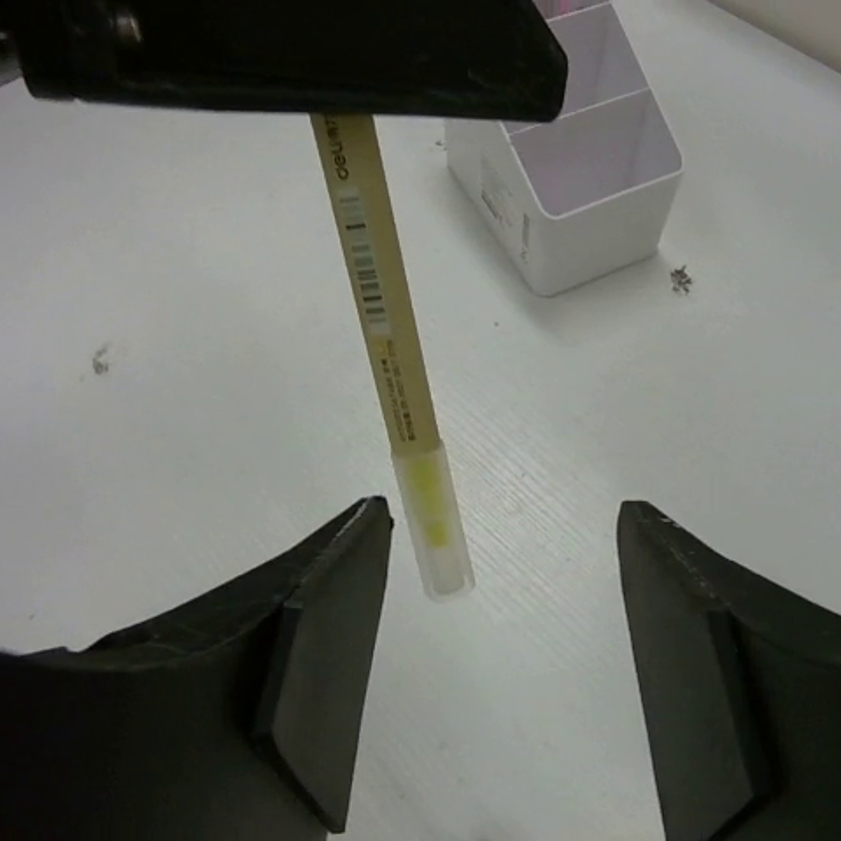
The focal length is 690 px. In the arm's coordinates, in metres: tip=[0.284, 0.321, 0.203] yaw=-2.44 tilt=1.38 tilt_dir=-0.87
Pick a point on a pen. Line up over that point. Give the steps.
Pen: at (386, 316)
Spot straight below the gripper: (495, 676)
Error right in the image ≈ -0.022 m
Error up in the image ≈ 0.024 m
Image right, in the arm's axes = (cos(yaw), sin(yaw)) = (cos(-2.44), sin(-2.44)) = (-0.764, -0.645)
Image up, in the arm's axes = (-sin(yaw), cos(yaw)) = (0.645, -0.764)
Move = error right × image right + error up × image up = -0.022 × (-0.764, -0.645) + 0.024 × (0.645, -0.764) = (0.032, -0.004) m
New position = tip + move = (0.284, 0.321) + (0.032, -0.004) = (0.316, 0.317) m
Length of the move = √(0.032² + (-0.004)²) = 0.032 m
Lined up already (within 0.02 m)? 0.032 ≥ 0.02, so no
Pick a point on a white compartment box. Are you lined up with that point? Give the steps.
White compartment box: at (559, 176)
Spot straight below the gripper: (495, 676)
Error right in the image ≈ 0.036 m
Error up in the image ≈ 0.275 m
Image right, in the arm's axes = (cos(yaw), sin(yaw)) = (cos(-2.44), sin(-2.44)) = (-0.764, -0.645)
Image up, in the arm's axes = (-sin(yaw), cos(yaw)) = (0.645, -0.764)
Move = error right × image right + error up × image up = 0.036 × (-0.764, -0.645) + 0.275 × (0.645, -0.764) = (0.150, -0.233) m
New position = tip + move = (0.284, 0.321) + (0.150, -0.233) = (0.434, 0.088) m
Length of the move = √(0.150² + (-0.233)²) = 0.277 m
Lined up (within 0.02 m)? 0.277 ≥ 0.02, so no
